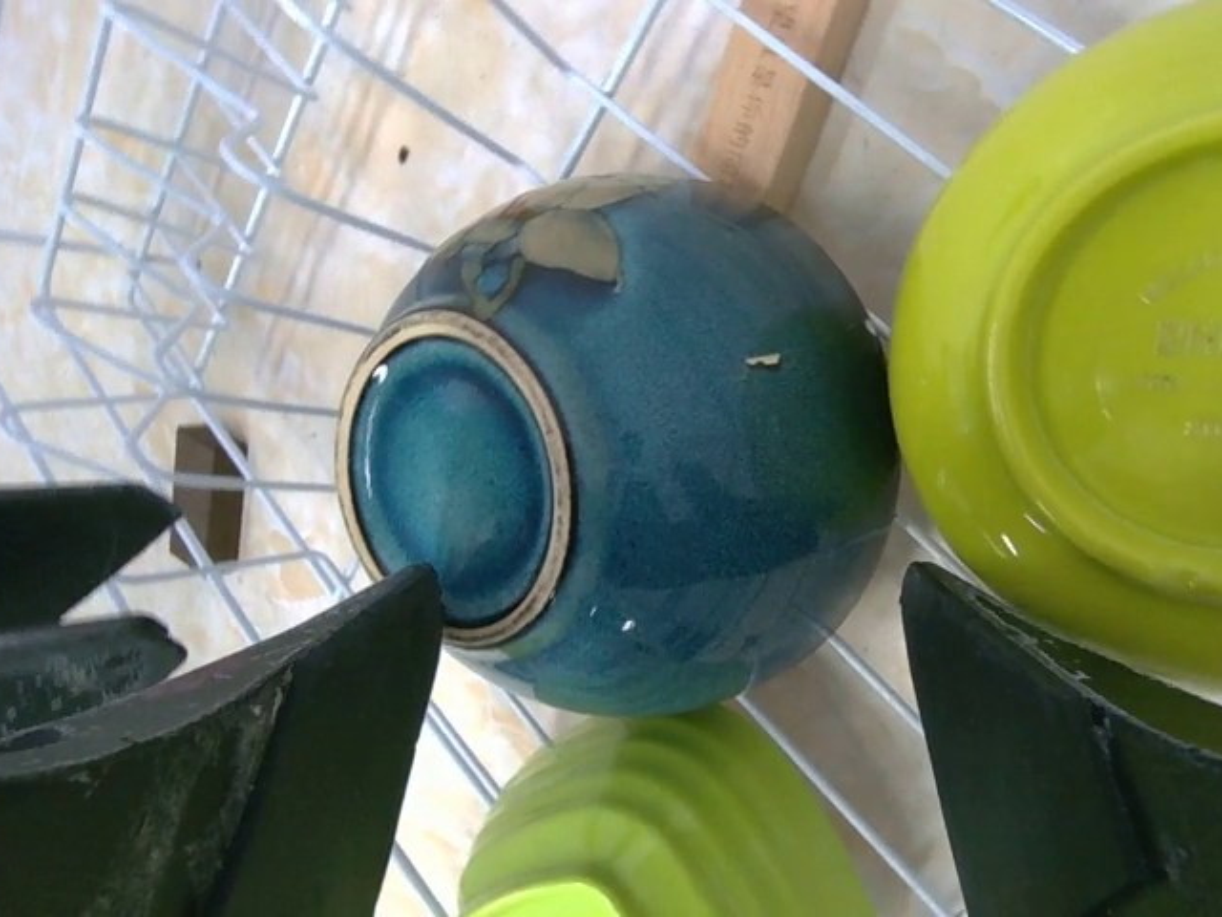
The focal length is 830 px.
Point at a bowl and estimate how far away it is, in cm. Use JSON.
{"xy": [617, 434], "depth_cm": 13.2}
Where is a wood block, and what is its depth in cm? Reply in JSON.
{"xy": [768, 104], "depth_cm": 19.3}
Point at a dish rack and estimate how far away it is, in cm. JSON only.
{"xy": [279, 153], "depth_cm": 31.1}
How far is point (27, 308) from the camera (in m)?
0.445
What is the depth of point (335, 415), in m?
0.314
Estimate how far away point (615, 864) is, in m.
0.170
